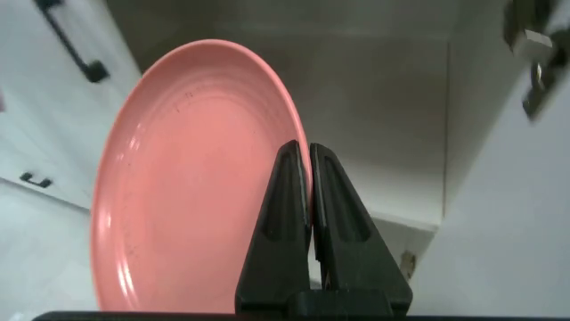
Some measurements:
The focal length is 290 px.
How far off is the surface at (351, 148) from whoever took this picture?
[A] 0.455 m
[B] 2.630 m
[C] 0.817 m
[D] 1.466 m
A

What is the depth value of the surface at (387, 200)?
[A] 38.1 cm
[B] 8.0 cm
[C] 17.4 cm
A

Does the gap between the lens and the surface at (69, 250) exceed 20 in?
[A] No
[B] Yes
B

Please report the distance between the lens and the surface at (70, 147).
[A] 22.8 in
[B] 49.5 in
A

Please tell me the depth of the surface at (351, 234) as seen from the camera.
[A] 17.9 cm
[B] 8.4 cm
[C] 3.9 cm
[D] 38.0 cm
B

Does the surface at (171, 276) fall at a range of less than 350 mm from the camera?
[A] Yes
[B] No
A

